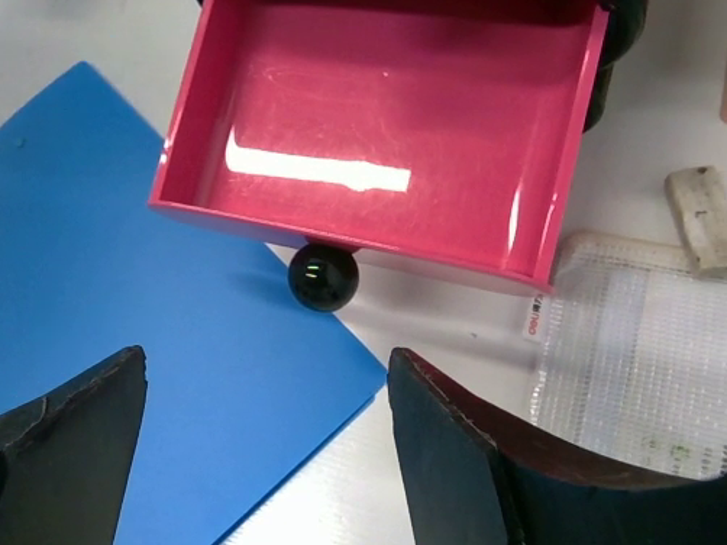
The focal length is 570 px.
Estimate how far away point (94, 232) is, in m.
0.37
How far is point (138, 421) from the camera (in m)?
0.14
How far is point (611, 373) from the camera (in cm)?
26.8
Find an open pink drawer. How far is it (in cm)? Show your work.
Location: (388, 135)
Endpoints: (189, 65), (578, 147)
Apparent span = sqrt((578 - 189)^2 + (147 - 65)^2) = 398 px
Physical span: about 16.9 cm
Depth = focal length * physical span / apparent span = 570 * 16.9 / 398 = 24.2 cm
